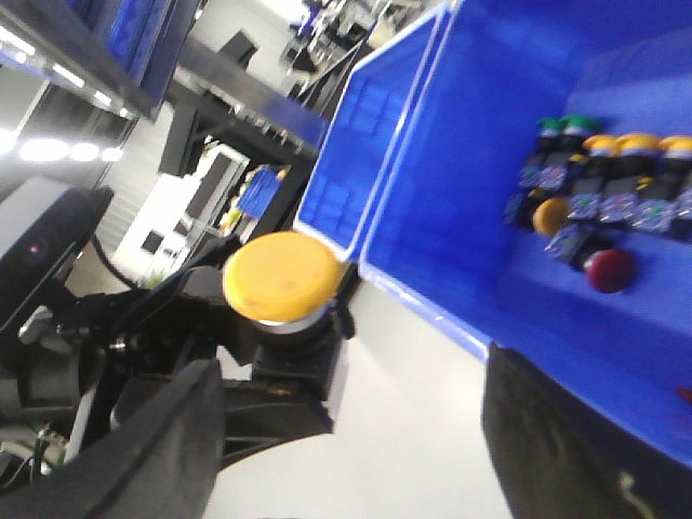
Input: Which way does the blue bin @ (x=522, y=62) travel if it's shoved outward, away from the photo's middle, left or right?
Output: Right.
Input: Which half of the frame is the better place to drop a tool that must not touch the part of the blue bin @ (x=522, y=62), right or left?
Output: Left.
